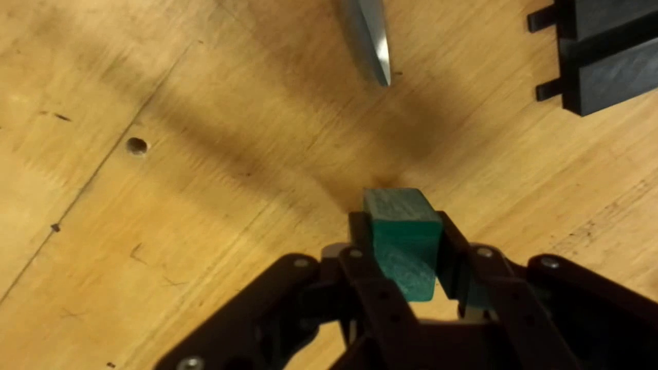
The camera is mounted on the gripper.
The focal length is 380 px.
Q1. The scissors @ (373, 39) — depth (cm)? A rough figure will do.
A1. 16 cm

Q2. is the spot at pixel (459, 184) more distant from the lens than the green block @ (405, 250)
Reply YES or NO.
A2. YES

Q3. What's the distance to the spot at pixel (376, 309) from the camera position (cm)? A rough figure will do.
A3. 9 cm

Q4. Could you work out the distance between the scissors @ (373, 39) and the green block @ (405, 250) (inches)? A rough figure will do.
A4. 4 in

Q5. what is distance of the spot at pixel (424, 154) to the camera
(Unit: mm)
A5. 195 mm

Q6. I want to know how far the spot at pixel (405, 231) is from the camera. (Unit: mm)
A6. 152 mm

